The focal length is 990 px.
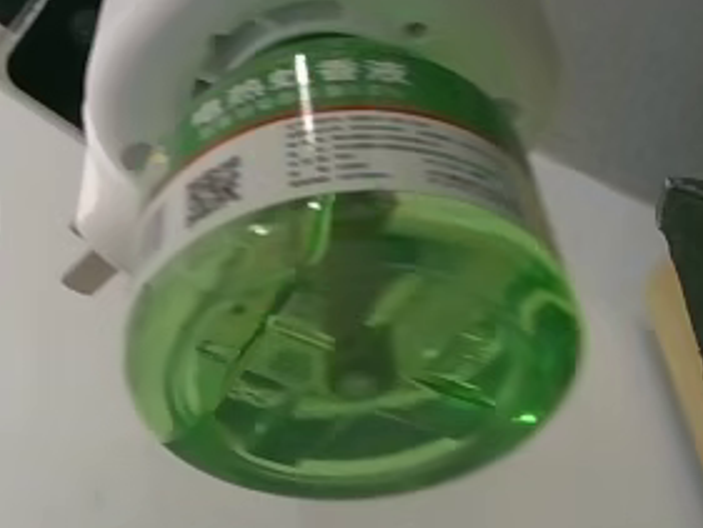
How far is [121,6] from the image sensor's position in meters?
0.128

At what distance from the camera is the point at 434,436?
116mm

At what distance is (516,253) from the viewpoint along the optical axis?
10.2cm

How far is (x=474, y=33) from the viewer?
125mm

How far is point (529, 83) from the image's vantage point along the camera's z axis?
13.3 cm

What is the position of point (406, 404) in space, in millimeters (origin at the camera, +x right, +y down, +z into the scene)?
(6, 15, 113)

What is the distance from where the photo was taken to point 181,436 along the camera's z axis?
113 millimetres

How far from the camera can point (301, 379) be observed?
109 mm

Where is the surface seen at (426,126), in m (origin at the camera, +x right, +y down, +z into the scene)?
(0.008, -0.015, 0.105)

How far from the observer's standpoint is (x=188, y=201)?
10.3 centimetres

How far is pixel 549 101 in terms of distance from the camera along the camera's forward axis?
5.38 inches

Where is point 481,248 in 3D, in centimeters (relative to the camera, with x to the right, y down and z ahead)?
(1.3, -0.2, 10.1)
